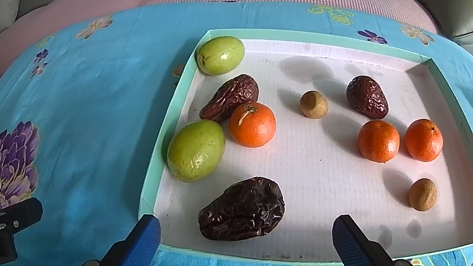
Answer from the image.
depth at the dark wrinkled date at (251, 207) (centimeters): 13
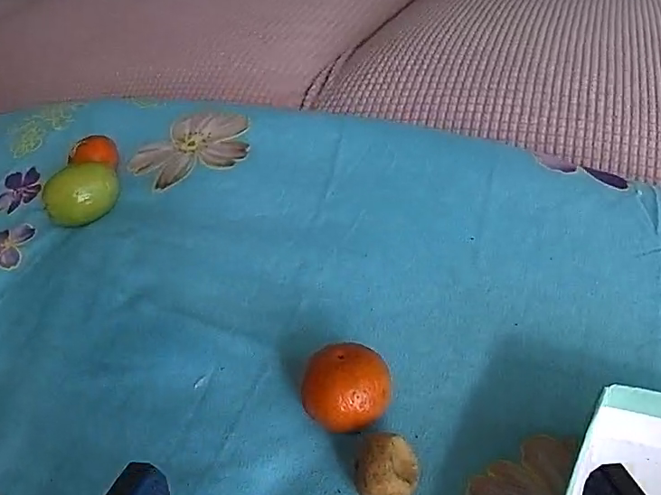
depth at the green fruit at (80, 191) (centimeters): 30
